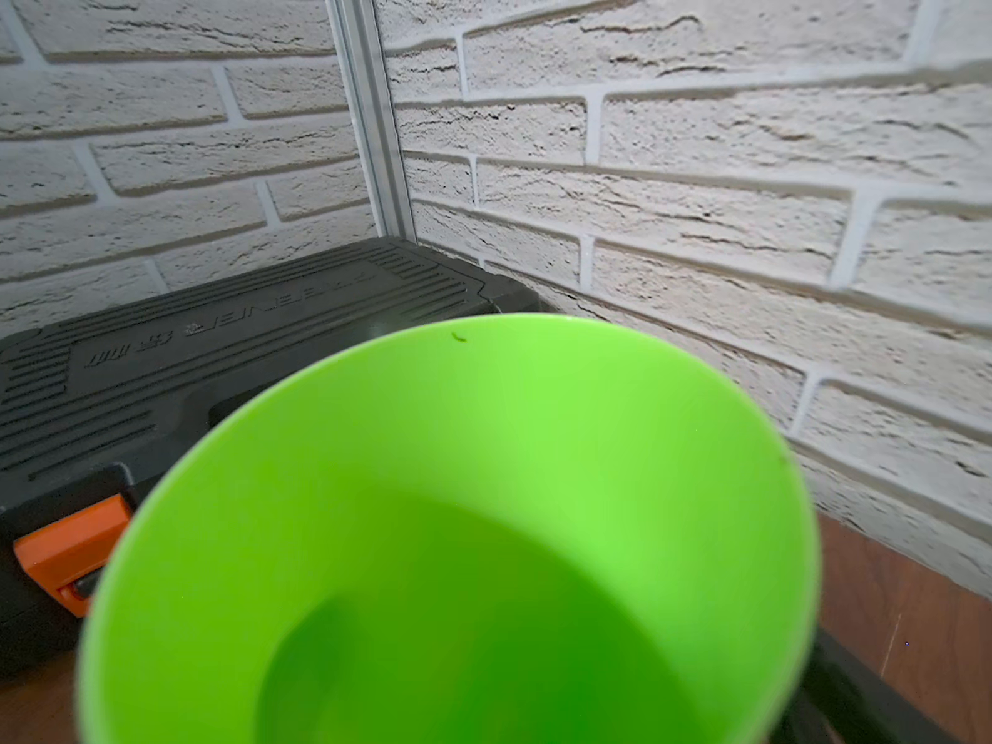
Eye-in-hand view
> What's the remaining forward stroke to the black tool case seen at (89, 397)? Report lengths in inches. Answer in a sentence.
Counting only the direction the gripper points, the black tool case seen at (89, 397) is ahead of the jaw tips by 6.2 in.
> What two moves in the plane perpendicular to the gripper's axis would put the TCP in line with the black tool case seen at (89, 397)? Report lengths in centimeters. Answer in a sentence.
To center the black tool case seen at (89, 397) on the tool axis, the gripper moves 27.6 cm to the left and 4.2 cm down.
